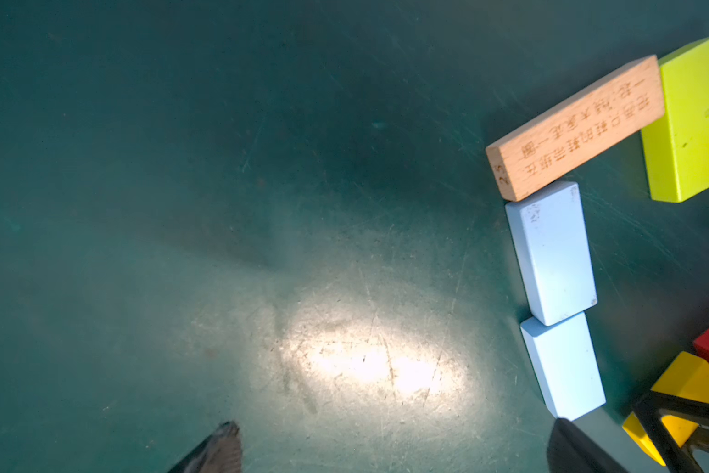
<question>how far ahead along the gripper direction is the tan block @ (577, 127)</question>
<answer>74 millimeters.</answer>
<question>What's the remaining forward stroke to the lime block @ (689, 118)?</question>
<answer>81 millimeters.</answer>
<question>Tell me the horizontal and vertical moves to align the end effector with the tan block @ (577, 127).</question>
<answer>Right: 76 millimeters, up: 68 millimeters.</answer>
<question>Please report the up or down distance, in the wrist camera image, between the gripper's pointing line and the lime block @ (689, 118).</question>
<answer>Up: 71 millimeters.</answer>
<question>Side of the lime block @ (689, 118) with respect to the end effector: left or right?</question>
<answer>Right.</answer>
